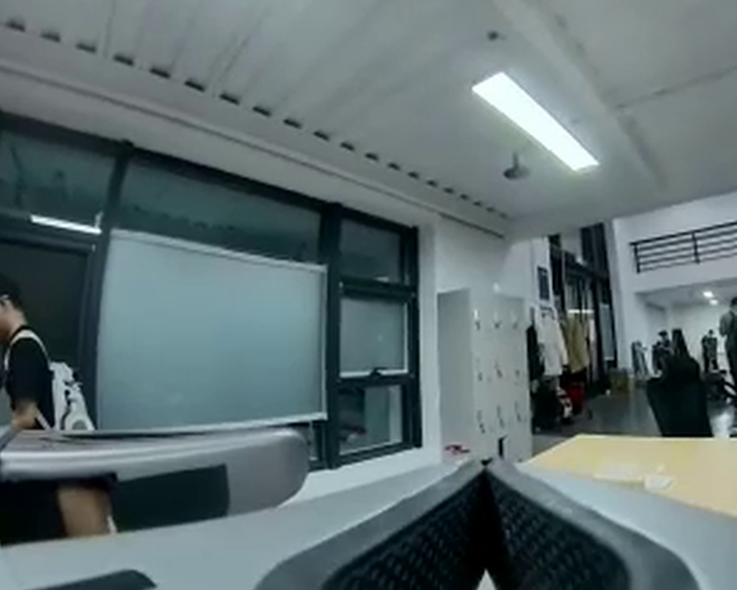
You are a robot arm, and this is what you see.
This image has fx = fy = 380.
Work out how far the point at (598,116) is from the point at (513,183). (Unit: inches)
~55.9 in

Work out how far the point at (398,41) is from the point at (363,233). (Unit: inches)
~77.5 in

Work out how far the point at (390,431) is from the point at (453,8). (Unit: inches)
~131.6 in

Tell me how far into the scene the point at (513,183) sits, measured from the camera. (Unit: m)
~3.259 m

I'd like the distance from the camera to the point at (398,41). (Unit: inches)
~69.9 in

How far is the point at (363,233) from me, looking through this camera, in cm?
~358.7 cm

